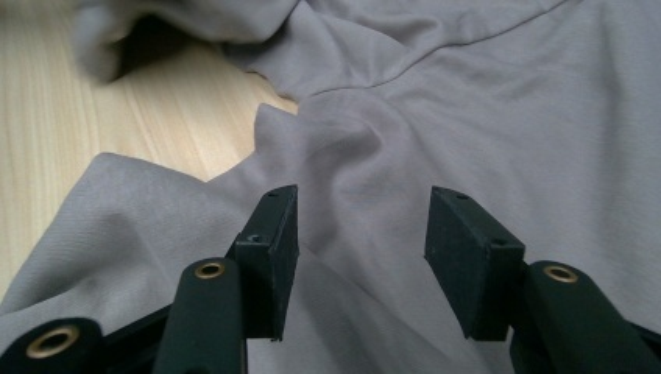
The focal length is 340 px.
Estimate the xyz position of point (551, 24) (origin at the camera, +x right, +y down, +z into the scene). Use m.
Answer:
(0.139, -0.102, 0.211)

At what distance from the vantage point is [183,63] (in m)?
0.217

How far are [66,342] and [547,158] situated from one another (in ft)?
0.609

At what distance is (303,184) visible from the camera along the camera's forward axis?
16.3 cm

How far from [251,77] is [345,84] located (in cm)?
5.8

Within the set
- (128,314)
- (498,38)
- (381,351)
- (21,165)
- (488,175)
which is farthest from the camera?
(498,38)

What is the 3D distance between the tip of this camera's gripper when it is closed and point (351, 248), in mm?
38

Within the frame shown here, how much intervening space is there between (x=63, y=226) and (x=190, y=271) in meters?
0.086

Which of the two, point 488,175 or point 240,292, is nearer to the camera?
point 240,292

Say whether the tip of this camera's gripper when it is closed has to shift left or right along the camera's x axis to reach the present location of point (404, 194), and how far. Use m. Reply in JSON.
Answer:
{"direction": "right", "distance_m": 0.026}

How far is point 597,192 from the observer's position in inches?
5.91

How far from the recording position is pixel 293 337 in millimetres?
103

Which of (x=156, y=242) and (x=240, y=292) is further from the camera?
(x=156, y=242)

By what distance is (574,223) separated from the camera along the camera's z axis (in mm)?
143

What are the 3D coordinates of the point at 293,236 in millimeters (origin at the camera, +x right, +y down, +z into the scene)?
(-10, 14, 95)

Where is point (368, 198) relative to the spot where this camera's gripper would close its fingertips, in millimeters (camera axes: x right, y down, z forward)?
(9, -1, 44)

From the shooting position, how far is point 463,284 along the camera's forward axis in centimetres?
7.9

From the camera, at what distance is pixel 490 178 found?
158mm

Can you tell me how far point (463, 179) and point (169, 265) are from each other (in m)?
0.131

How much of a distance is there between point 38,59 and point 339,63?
0.206m

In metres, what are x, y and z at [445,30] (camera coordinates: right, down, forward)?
(0.073, -0.100, 0.215)

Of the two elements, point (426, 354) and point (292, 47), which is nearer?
point (426, 354)

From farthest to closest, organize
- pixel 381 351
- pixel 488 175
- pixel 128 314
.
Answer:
pixel 488 175 → pixel 128 314 → pixel 381 351

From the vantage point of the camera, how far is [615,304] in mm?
126

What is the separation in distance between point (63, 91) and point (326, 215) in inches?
7.51

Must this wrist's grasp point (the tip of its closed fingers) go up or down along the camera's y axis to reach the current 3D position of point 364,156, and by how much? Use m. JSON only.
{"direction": "up", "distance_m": 0.022}

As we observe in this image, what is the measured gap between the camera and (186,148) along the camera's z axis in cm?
18.0
